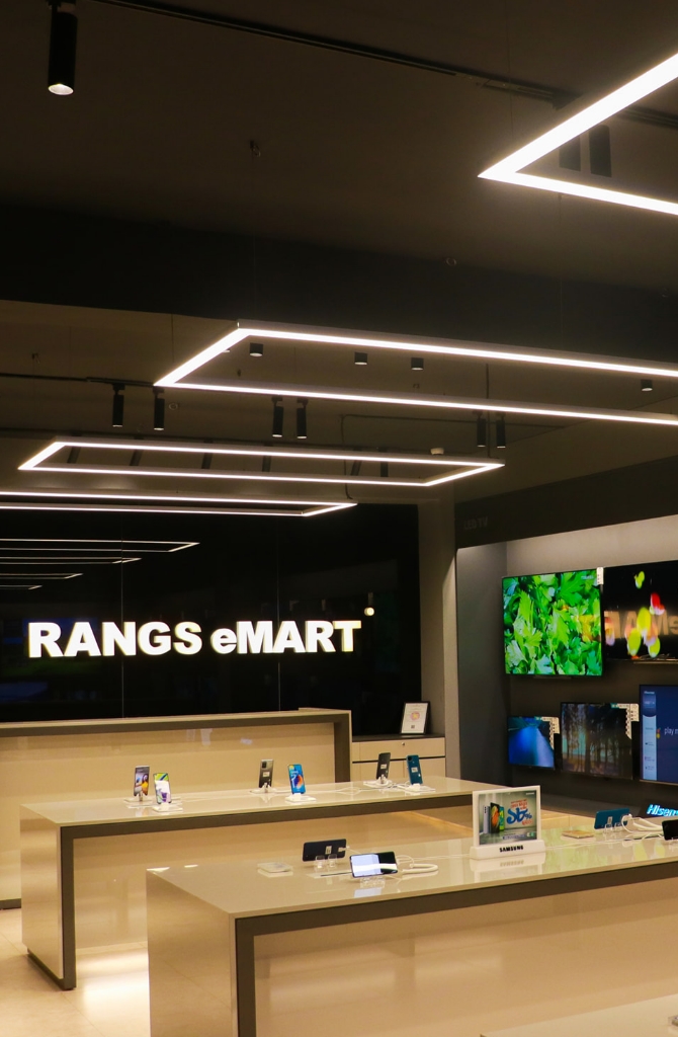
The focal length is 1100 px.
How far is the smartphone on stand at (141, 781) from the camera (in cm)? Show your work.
Opposite edges: (142, 766), (140, 800)
Actual size across the line of sight ≈ 20.5 cm
Apparent size = √((142 − 140)² + (800 − 766)²) = 34 px
Depth = focal length × actual size / apparent size = 1100 × 20.5 / 34 = 663.2 cm
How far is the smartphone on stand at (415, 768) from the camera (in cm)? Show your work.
Opposite edges: (411, 754), (416, 785)
Actual size across the line of sight ≈ 18.9 cm
Apparent size = √((416 − 411)² + (785 − 754)²) = 31 px
Depth = focal length × actual size / apparent size = 1100 × 18.9 / 31 = 670.6 cm
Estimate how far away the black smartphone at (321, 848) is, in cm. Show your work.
Opposite edges: (302, 852), (346, 848)
Actual size across the line of sight ≈ 17.9 cm
Apparent size = √((346 − 302)² + (852 − 848)²) = 44 px
Depth = focal length × actual size / apparent size = 1100 × 17.9 / 44 = 447.5 cm
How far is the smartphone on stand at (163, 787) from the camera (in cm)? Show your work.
Opposite edges: (160, 772), (164, 805)
Actual size across the line of sight ≈ 18.8 cm
Apparent size = √((164 − 160)² + (805 − 772)²) = 33 px
Depth = focal length × actual size / apparent size = 1100 × 18.8 / 33 = 626.7 cm
